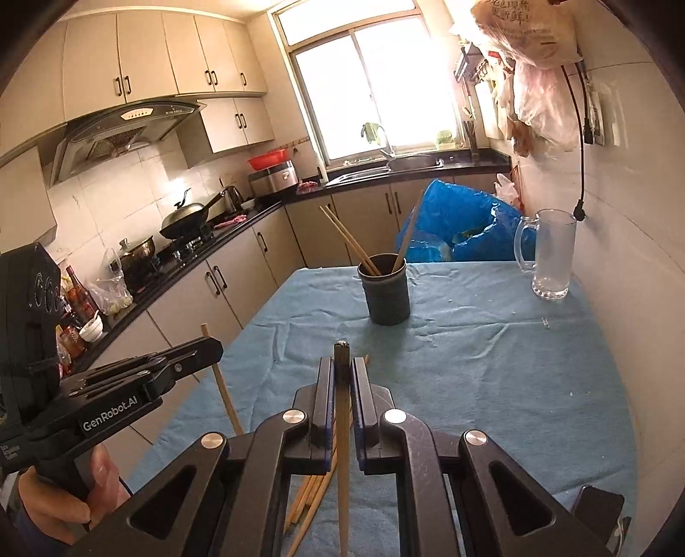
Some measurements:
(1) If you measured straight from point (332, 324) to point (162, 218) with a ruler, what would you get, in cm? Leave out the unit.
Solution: 150.1
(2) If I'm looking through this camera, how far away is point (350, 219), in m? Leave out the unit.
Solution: 1.572
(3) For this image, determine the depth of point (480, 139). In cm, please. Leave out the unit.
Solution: 134.6
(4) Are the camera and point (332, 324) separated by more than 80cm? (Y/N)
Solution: N
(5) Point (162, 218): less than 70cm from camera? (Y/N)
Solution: N
